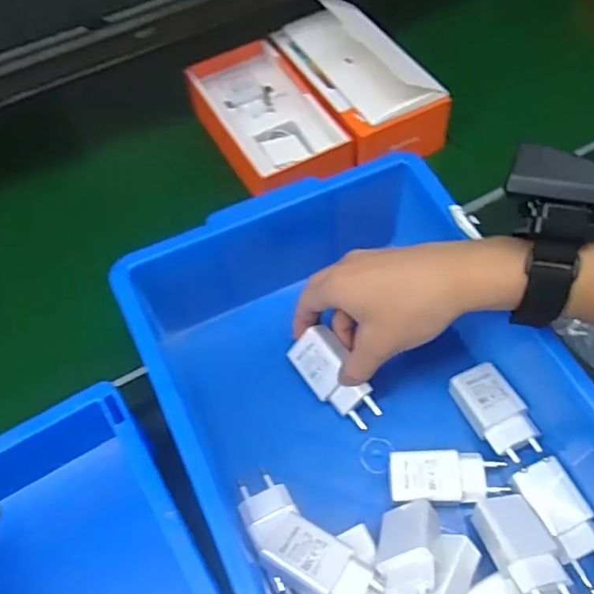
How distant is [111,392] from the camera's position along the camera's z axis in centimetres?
38.8

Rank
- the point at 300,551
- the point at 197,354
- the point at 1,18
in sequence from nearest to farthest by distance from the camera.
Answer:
the point at 300,551 < the point at 197,354 < the point at 1,18

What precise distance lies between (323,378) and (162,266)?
142 mm

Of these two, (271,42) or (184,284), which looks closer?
(184,284)

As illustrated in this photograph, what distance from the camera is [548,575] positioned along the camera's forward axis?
32.1 centimetres

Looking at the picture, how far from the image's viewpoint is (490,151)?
1006mm

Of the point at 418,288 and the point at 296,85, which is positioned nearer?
the point at 418,288

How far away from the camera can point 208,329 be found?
1.536 feet

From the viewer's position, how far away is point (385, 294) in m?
0.36

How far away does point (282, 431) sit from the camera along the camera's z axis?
0.43 meters

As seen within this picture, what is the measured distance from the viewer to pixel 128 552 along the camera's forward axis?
38.1 centimetres

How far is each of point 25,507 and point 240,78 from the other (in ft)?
1.49

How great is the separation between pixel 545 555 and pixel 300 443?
0.606ft

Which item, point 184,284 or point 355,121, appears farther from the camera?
point 355,121

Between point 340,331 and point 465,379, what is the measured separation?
10.0cm

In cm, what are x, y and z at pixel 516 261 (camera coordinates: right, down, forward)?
(12.2, -1.9, 31.4)

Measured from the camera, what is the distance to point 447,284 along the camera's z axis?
1.107 ft

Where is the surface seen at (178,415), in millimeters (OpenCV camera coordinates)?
(-70, 72, 338)

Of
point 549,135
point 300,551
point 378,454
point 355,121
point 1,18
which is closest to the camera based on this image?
point 300,551

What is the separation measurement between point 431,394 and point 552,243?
16.8 cm

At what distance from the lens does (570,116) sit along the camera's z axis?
2.885 ft

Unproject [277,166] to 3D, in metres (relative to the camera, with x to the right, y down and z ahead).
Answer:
(-0.016, -0.119, 0.549)

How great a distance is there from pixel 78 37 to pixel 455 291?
25.08 inches
